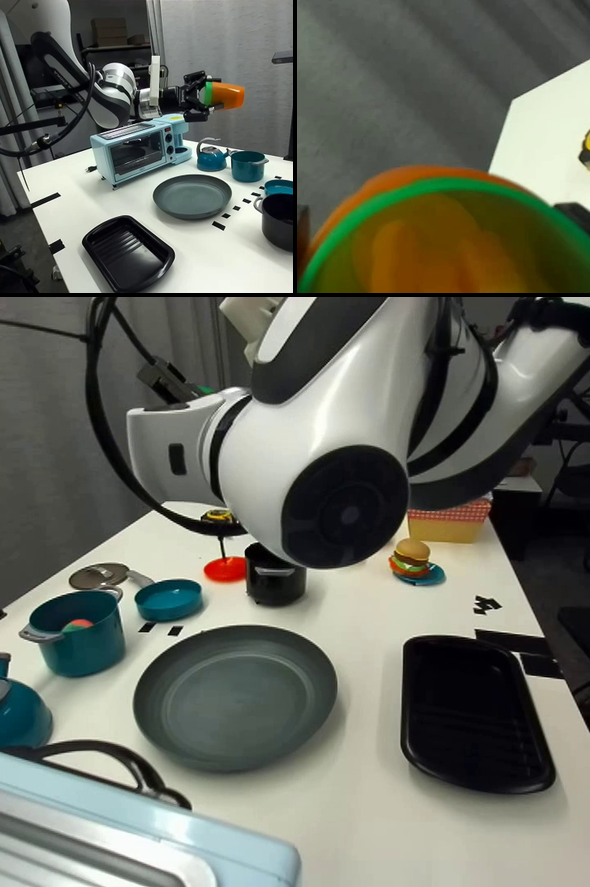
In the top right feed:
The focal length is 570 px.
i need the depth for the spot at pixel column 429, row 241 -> 151 millimetres.
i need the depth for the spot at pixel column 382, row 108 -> 1500 millimetres.
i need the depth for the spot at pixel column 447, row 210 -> 149 millimetres.
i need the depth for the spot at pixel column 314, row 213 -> 1225 millimetres.
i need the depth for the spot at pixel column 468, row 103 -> 1744 millimetres.
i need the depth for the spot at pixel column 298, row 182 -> 1228 millimetres.
